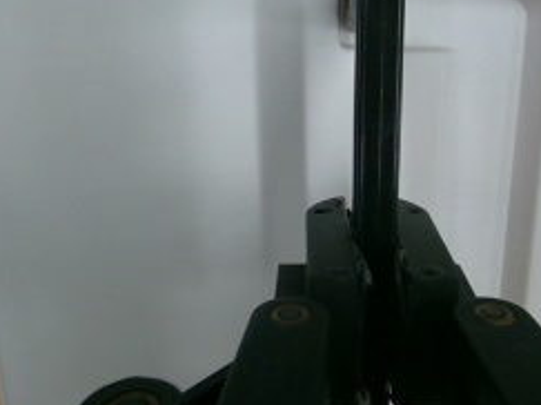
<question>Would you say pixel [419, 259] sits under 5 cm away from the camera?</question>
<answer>no</answer>
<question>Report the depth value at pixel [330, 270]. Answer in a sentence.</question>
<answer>From the viewpoint of this photo, pixel [330, 270] is 8.0 cm away.</answer>
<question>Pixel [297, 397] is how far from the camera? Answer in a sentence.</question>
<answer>The distance from the camera to pixel [297, 397] is 5.6 cm.</answer>
